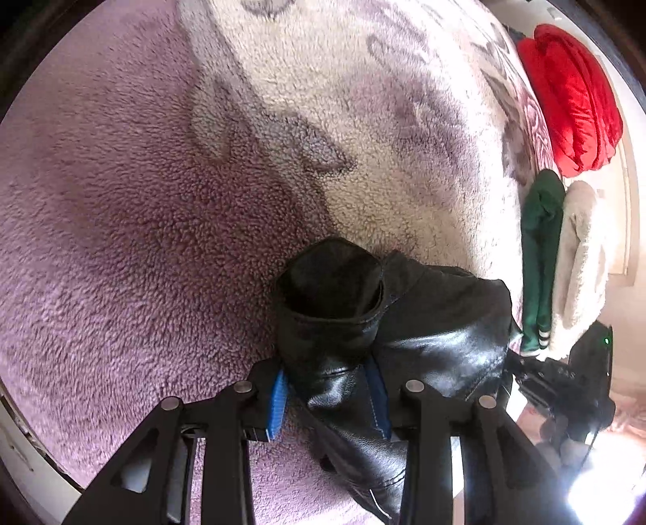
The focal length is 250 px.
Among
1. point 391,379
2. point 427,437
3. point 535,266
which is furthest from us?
point 535,266

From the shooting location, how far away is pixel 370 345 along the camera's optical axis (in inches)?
3.93

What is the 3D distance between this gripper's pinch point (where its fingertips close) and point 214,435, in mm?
85

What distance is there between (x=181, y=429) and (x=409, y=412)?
0.07 metres

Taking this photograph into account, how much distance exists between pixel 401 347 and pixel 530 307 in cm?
37.3

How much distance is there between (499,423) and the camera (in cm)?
4.9

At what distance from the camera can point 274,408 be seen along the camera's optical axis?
7.0 centimetres

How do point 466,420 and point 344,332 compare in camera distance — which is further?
point 344,332

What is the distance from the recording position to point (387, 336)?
108 millimetres

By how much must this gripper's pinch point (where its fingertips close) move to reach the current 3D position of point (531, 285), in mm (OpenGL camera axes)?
(340, 13, -167)

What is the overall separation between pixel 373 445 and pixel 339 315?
7.3cm

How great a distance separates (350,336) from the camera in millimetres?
93

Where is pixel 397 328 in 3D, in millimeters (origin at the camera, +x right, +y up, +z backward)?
(35, -27, -113)

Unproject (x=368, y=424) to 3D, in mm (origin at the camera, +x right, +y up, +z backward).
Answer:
(21, -71, -99)

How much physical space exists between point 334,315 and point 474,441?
7.1 centimetres

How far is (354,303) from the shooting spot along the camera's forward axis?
100mm

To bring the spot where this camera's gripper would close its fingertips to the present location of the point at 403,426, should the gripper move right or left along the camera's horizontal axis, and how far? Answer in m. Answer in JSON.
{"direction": "right", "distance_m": 0.024}

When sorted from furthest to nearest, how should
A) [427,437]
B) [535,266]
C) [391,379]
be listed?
[535,266], [391,379], [427,437]

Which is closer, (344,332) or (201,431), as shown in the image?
(201,431)

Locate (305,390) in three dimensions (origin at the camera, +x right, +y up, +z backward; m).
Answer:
(-0.008, -0.050, -0.097)

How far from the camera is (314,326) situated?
0.299 feet

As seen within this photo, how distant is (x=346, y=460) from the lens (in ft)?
0.35

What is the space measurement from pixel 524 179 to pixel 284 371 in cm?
44.2

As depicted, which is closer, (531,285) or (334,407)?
(334,407)

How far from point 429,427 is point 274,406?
0.05m

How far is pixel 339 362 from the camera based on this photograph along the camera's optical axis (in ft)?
0.31

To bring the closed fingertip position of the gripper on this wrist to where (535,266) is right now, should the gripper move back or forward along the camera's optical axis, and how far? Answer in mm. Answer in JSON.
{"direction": "forward", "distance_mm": 150}
